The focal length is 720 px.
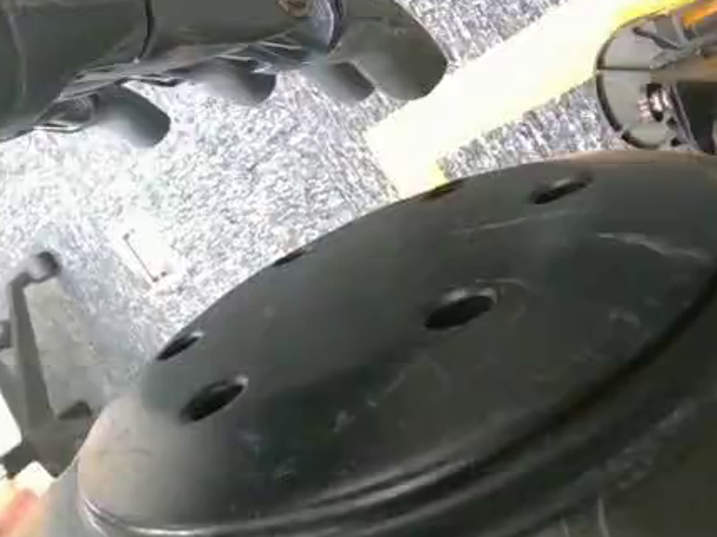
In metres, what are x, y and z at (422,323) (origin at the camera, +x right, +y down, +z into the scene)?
(0.007, 0.006, 0.083)

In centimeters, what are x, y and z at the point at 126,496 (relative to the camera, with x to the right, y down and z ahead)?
(-2.8, 2.7, 8.2)

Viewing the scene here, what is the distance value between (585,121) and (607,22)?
6.3cm

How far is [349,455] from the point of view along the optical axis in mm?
68

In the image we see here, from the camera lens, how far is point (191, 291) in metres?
0.71

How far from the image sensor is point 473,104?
530 mm

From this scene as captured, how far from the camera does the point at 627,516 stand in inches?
2.41

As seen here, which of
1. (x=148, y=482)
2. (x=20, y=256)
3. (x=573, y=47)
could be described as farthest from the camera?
(x=20, y=256)

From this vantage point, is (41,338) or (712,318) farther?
(41,338)

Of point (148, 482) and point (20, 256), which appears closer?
point (148, 482)

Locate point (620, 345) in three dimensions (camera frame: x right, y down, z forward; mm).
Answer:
(24, 7, 70)

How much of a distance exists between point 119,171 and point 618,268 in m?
0.66

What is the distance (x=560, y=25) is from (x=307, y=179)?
225 millimetres

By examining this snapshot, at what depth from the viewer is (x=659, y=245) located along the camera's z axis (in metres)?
0.08

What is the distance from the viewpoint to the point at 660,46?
18.03 inches

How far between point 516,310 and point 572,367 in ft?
0.04

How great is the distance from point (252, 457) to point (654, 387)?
0.130 ft

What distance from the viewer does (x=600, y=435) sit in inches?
2.52

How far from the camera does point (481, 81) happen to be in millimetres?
521

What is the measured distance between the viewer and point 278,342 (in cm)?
9.5

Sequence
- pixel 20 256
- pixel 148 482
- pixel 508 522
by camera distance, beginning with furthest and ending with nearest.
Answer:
pixel 20 256 → pixel 148 482 → pixel 508 522

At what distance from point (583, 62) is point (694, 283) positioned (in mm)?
454

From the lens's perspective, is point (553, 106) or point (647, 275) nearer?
point (647, 275)
